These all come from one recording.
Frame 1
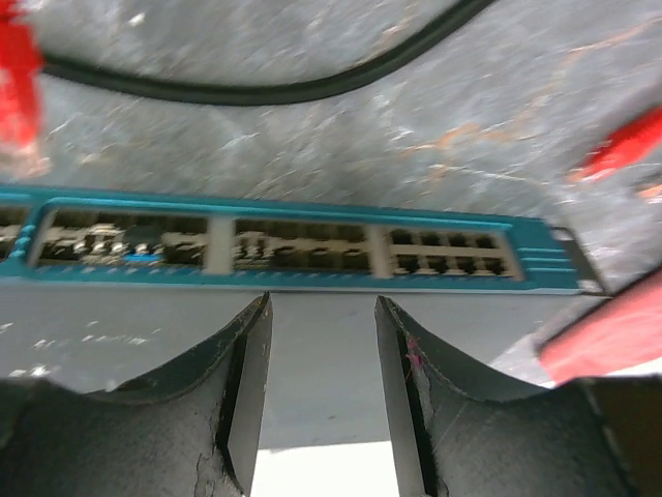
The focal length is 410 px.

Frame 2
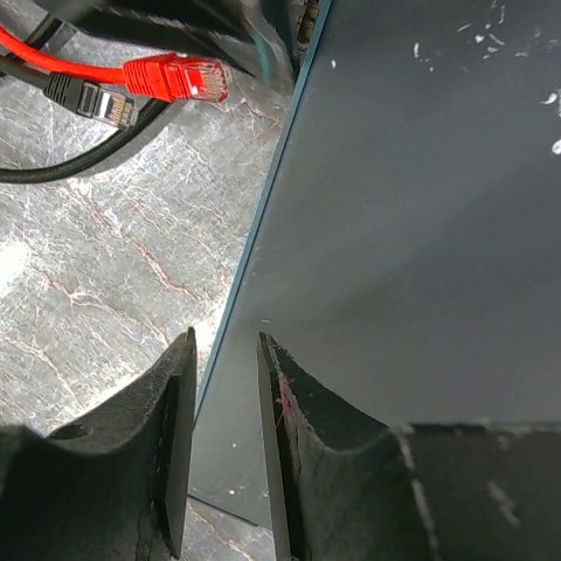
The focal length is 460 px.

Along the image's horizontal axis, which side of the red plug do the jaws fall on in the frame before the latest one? Left.
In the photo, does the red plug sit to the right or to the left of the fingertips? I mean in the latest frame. Left.
